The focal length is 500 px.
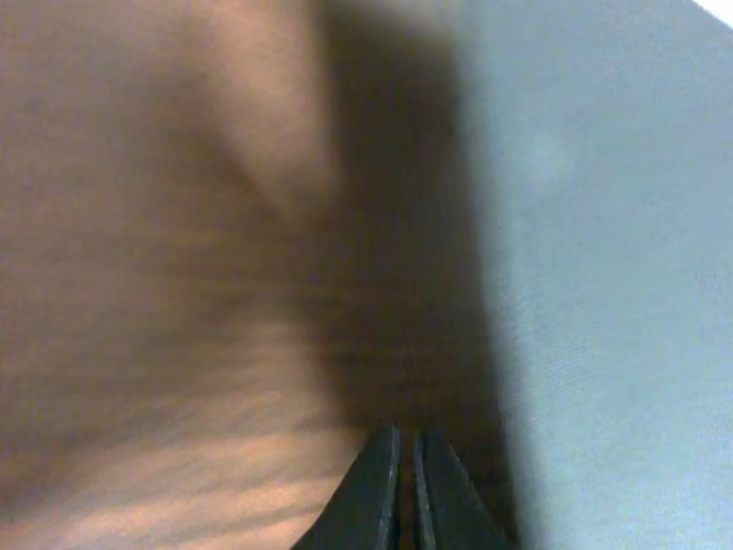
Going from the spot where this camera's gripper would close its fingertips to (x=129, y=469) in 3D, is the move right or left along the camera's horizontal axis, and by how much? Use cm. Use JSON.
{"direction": "left", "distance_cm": 6.0}

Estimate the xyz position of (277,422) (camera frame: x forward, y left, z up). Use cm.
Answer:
(14.0, 2.5, -4.1)

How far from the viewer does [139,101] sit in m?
0.128

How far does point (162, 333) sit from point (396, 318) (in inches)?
3.03

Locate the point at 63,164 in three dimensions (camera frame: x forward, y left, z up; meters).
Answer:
(0.116, 0.068, 0.025)

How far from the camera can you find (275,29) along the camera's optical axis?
0.157 metres

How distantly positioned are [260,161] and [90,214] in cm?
4.8

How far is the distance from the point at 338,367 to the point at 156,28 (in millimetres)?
106

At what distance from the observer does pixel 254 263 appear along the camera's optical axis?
14.2cm

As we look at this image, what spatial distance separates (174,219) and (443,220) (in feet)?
0.335

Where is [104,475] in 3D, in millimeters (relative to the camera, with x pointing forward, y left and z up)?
(113, 58, -44)

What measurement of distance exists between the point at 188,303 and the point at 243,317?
1.5 cm

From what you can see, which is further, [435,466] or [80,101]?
[80,101]

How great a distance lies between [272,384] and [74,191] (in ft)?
0.223

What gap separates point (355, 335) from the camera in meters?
0.160

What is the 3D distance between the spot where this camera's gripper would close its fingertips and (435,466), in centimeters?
2.2

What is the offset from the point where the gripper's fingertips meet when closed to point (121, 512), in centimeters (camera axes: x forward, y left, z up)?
(1.9, 6.1, -1.9)

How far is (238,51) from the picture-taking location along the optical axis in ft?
0.484

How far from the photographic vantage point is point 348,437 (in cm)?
15.4

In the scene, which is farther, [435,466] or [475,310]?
[475,310]

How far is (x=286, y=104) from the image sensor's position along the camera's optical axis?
0.155 meters

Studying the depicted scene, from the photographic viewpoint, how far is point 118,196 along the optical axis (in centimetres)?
12.2

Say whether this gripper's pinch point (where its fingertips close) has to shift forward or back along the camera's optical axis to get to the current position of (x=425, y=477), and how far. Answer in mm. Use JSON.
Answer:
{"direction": "back", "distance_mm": 25}

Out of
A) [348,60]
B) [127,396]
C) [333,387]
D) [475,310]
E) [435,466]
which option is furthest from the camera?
[475,310]

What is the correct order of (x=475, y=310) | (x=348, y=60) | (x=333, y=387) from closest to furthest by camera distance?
(x=333, y=387) → (x=348, y=60) → (x=475, y=310)

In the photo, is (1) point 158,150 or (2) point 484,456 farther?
(2) point 484,456

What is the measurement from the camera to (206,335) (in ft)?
0.430
